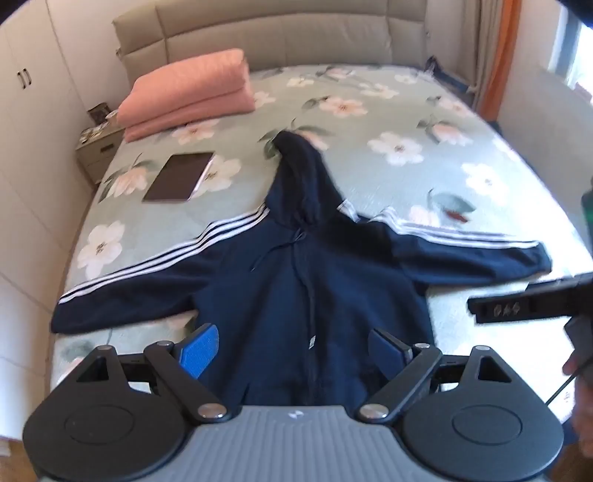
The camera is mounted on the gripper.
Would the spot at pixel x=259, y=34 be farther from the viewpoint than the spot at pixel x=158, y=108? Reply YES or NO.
YES

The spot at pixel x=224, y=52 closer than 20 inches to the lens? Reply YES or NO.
NO

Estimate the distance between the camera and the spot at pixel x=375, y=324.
20.1 inches

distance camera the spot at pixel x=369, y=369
18.3 inches

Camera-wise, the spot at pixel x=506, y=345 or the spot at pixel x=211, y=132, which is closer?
the spot at pixel x=506, y=345

